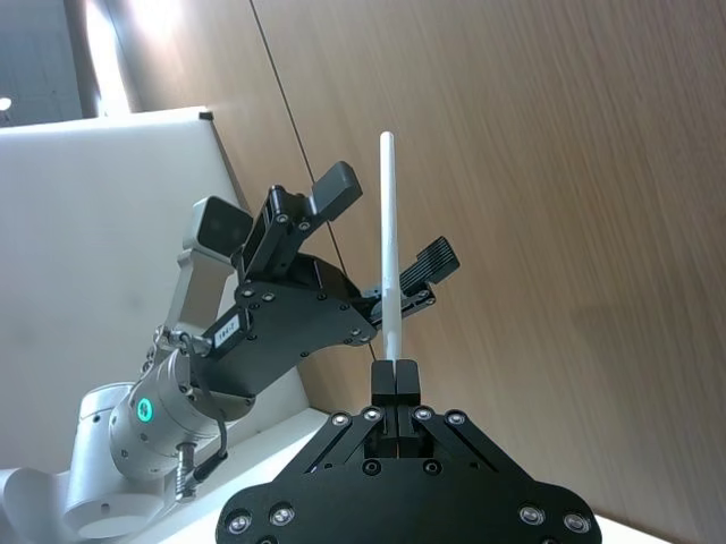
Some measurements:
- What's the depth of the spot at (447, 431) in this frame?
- 143 mm
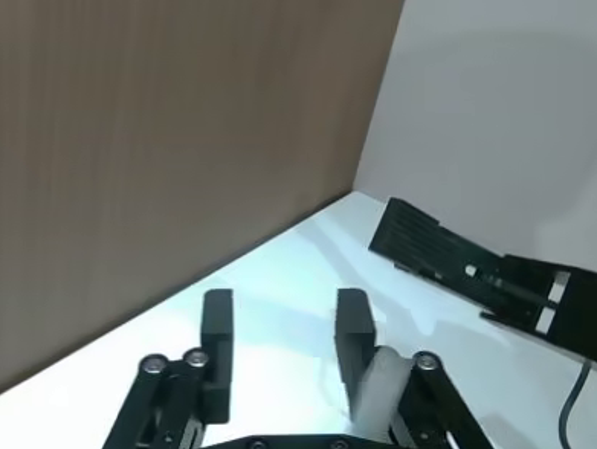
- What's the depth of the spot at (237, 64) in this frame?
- 448 mm
